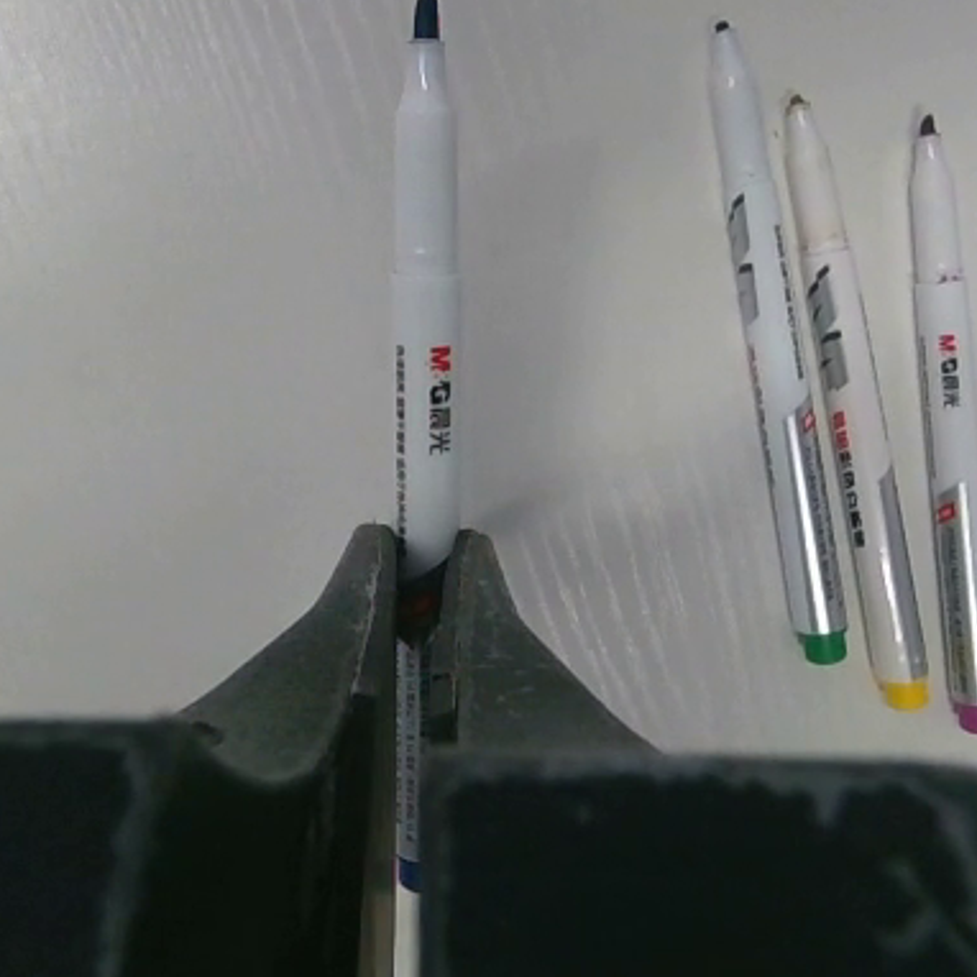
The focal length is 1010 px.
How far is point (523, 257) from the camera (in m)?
0.19
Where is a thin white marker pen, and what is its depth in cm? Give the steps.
Pixel: (873, 523)
Opposite edges: (797, 95), (903, 710)
Size in the image = √((903 - 797)² + (710 - 95)²) = 624 px
Physical size ≈ 13.0 cm
Depth = focal length · physical size / size in the image = 1010 · 13.0 / 624 = 21.0 cm
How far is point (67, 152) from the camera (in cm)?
17.2
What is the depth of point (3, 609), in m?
0.18
